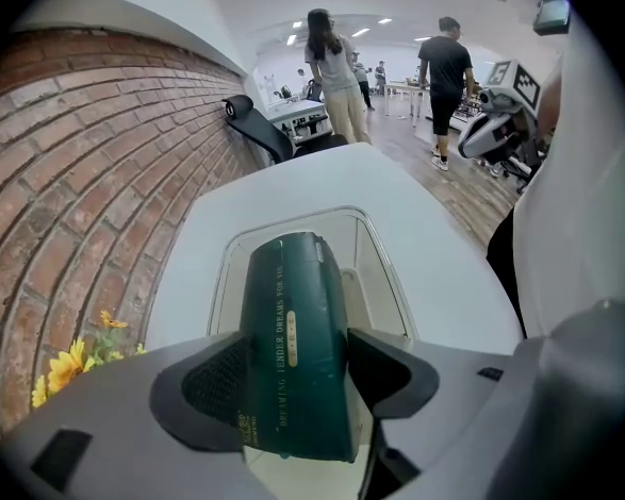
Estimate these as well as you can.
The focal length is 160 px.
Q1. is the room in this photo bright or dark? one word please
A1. bright

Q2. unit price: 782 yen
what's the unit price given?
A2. 782 yen

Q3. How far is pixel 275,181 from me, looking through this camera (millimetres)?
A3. Approximately 389mm.

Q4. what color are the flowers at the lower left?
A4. yellow

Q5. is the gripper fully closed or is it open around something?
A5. it's partly open, with its jaws on either side of an item.

